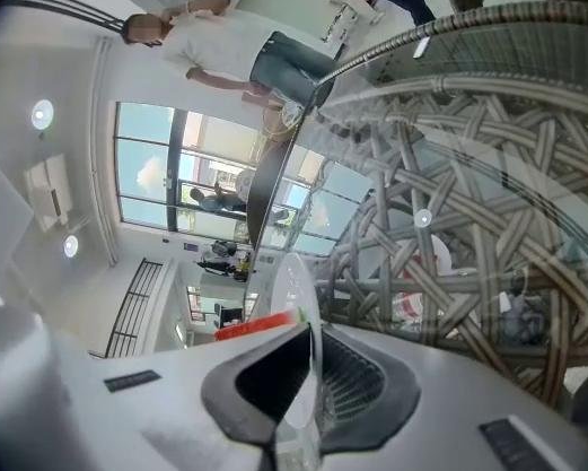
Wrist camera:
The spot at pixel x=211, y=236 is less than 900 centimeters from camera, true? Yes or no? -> yes
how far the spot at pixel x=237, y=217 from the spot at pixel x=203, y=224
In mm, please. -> Roughly 981 millimeters.
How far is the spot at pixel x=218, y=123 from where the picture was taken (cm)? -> About 328.4 centimeters from the camera.
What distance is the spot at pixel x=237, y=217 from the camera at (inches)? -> About 181.6 inches from the camera.
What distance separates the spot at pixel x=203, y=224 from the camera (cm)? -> Roughly 453.8 centimeters.
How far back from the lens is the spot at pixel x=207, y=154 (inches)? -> Estimated at 142.8 inches.
